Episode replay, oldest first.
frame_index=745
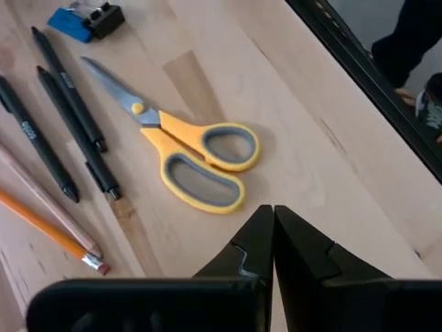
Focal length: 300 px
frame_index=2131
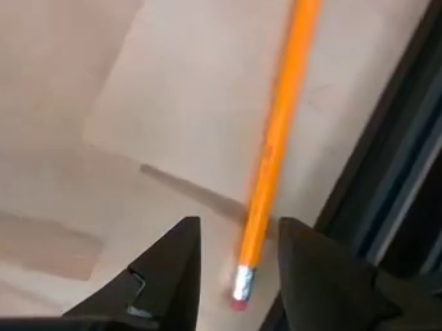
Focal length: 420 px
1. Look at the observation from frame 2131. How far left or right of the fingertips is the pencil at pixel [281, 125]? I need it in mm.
16 millimetres right
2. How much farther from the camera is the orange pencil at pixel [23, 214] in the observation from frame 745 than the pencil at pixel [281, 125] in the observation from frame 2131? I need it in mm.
76 millimetres
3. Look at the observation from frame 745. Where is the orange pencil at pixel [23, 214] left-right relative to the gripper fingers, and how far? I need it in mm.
188 millimetres left
